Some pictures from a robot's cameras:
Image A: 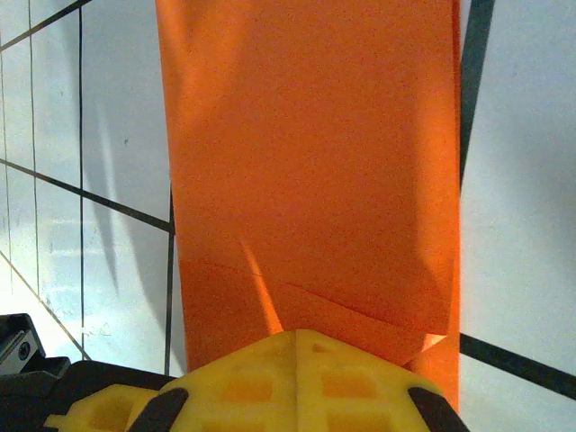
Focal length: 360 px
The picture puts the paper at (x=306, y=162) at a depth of 89 mm.
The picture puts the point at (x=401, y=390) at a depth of 62 mm.
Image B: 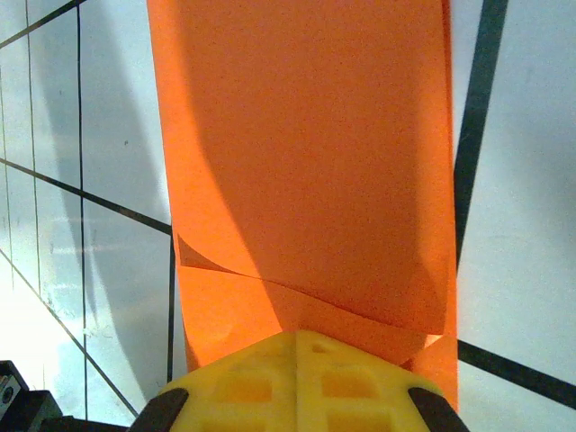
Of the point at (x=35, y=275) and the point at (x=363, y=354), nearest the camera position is the point at (x=363, y=354).
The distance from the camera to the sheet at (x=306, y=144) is 88 mm.
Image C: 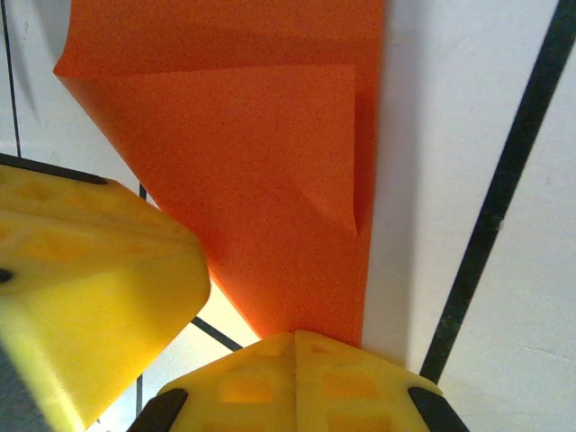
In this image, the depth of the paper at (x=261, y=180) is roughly 84 mm.
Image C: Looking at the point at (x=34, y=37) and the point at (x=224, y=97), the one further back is the point at (x=34, y=37).
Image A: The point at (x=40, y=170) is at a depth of 257 mm.
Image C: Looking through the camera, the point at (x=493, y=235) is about 63 mm away.
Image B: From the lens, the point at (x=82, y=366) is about 226 mm away.
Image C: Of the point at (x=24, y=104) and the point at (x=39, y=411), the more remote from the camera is the point at (x=24, y=104).
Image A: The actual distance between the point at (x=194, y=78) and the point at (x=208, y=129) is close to 18 mm.
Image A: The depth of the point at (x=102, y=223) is 184 mm.
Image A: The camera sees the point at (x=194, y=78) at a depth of 114 mm.
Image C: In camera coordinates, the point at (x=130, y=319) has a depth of 68 mm.
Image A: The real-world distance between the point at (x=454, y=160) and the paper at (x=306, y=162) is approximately 35 mm.
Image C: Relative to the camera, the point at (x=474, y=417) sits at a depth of 71 mm.
